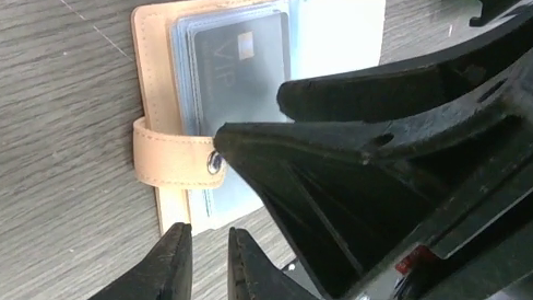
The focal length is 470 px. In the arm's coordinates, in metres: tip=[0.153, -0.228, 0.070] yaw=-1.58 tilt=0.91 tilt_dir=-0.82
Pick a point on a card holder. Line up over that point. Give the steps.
Card holder: at (181, 166)
Going straight down, the gripper lands at: (111, 188)
Error right in the picture ≈ 0.020 m
Error up in the picture ≈ 0.010 m
Picture right, in the arm's axes = (cos(yaw), sin(yaw)) = (cos(-1.58), sin(-1.58)) = (-0.009, -1.000)
Picture up, in the arm's axes = (-sin(yaw), cos(yaw)) = (1.000, -0.009)
Move = error right · picture right + error up · picture up = 0.020 · (-0.009, -1.000) + 0.010 · (1.000, -0.009) = (0.010, -0.020) m
Target = tip + move = (0.153, -0.228) + (0.010, -0.020) = (0.163, -0.248) m
Length of the move = √(0.010² + (-0.020)²) = 0.022 m
Lined up to begin with (within 0.02 m)? 0.022 ≥ 0.02, so no
